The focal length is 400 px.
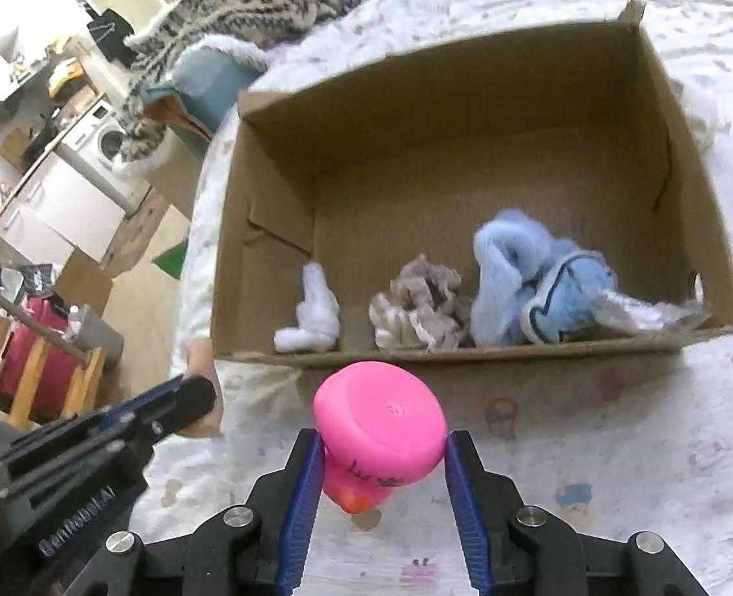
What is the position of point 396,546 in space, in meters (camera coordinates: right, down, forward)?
(0.016, 0.143, 0.199)

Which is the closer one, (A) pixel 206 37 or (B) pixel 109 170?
(A) pixel 206 37

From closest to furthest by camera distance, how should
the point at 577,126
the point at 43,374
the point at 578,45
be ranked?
the point at 578,45, the point at 577,126, the point at 43,374

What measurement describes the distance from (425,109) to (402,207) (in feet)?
0.264

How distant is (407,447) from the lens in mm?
106

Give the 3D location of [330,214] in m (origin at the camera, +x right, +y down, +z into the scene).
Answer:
(-0.032, -0.073, 0.343)

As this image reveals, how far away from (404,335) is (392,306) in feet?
0.093

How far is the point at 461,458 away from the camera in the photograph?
0.317 ft

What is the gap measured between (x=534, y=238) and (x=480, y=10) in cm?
72.9

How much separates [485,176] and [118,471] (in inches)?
11.36

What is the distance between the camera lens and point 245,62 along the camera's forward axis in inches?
25.21

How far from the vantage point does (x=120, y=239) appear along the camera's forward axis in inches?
93.62

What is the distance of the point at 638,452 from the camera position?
163mm

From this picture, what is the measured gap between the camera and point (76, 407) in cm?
114.8

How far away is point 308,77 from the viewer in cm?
59.0

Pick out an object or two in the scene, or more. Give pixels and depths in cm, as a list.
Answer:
- white sock (312, 313): 29.0 cm
- pink rubbery toy (380, 424): 11.1 cm
- light blue plush (539, 287): 20.2 cm
- beige scrunchie (422, 307): 24.2 cm

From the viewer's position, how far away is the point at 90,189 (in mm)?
2220

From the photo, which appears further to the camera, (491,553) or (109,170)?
(109,170)
